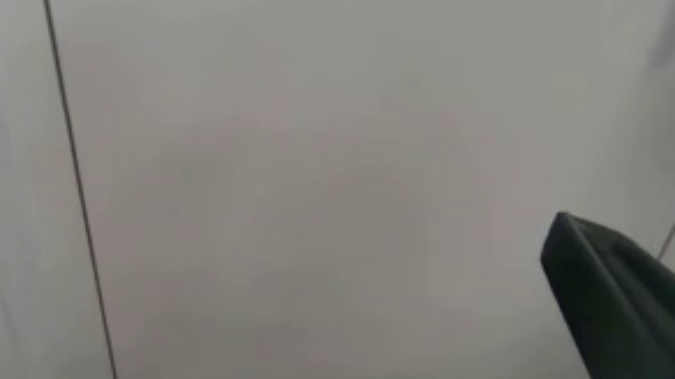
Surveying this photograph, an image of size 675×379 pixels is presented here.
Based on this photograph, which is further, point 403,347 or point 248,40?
point 403,347

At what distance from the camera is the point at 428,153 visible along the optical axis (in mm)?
491

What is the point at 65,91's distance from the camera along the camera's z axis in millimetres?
422

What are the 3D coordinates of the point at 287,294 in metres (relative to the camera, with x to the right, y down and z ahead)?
(-0.037, 0.078, 0.554)

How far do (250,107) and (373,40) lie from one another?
0.079 metres

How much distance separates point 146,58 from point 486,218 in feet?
0.831

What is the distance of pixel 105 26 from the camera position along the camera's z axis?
40.1cm

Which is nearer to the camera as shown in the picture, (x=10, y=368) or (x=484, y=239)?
(x=10, y=368)

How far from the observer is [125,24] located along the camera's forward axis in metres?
0.403

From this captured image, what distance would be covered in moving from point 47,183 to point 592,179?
35.4 centimetres

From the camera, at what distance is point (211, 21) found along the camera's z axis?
412 millimetres

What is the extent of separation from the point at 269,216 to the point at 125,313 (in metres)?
0.140

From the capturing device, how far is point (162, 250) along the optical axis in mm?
511

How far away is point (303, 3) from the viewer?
16.33 inches

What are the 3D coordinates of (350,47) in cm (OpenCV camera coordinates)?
(0.5, -7.8, 43.6)

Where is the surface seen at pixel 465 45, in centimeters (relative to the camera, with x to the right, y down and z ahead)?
(6.9, -7.9, 44.7)

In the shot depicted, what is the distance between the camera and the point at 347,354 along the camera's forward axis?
0.601 metres

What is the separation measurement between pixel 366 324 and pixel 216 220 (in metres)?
0.153

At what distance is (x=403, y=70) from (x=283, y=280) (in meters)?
0.179

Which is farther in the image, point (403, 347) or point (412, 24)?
point (403, 347)

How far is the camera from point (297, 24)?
42.1 centimetres
